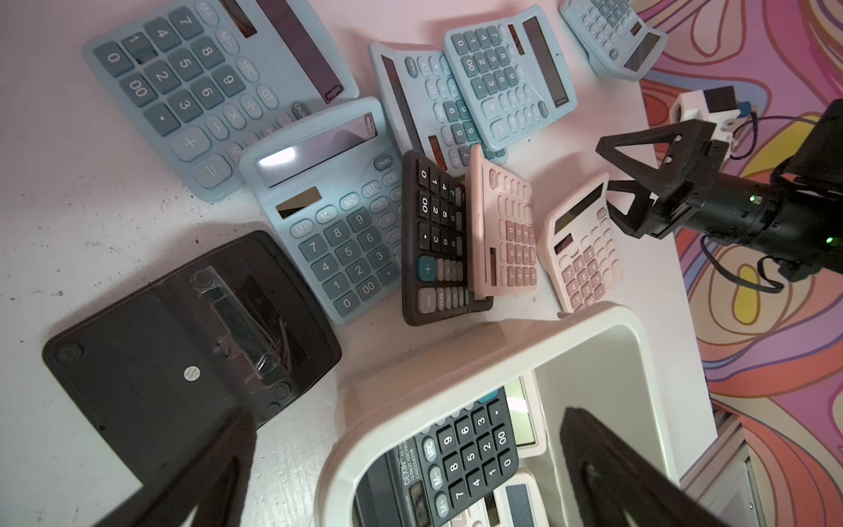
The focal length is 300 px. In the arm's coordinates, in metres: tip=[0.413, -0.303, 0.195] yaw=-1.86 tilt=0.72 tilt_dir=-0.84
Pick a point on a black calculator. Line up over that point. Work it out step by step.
Black calculator: pixel (437, 297)
Going straight down, the gripper lands at: (340, 350)
Error right in the image ≈ 0.061 m
Error up in the image ≈ 0.040 m
Image right, in the arm's axes = (cos(yaw), sin(yaw)) = (cos(-1.86), sin(-1.86)) = (-0.285, -0.958)
Image up, in the arm's axes = (-sin(yaw), cos(yaw)) = (0.958, -0.285)
Move = error right * image right + error up * image up = 0.061 * (-0.285, -0.958) + 0.040 * (0.958, -0.285) = (0.021, -0.070) m
New position = tip + move = (0.413, -0.303) + (0.021, -0.070) = (0.434, -0.373) m
Distance to move = sqrt(0.021^2 + (-0.070)^2) = 0.073 m
Lined up before the move (within 0.02 m)? 0.073 >= 0.02, so no
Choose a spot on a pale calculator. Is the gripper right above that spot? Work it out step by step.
Pale calculator: pixel (505, 262)
Going straight down, the gripper lands at: (340, 350)
Error right in the image ≈ 0.144 m
Error up in the image ≈ 0.071 m
Image right, in the arm's axes = (cos(yaw), sin(yaw)) = (cos(-1.86), sin(-1.86)) = (-0.285, -0.958)
Image up, in the arm's axes = (-sin(yaw), cos(yaw)) = (0.958, -0.285)
Move = error right * image right + error up * image up = 0.144 * (-0.285, -0.958) + 0.071 * (0.958, -0.285) = (0.027, -0.158) m
New position = tip + move = (0.413, -0.303) + (0.027, -0.158) = (0.440, -0.461) m
Distance to move = sqrt(0.027^2 + (-0.158)^2) = 0.160 m
Lined up (within 0.02 m)? 0.160 >= 0.02, so no
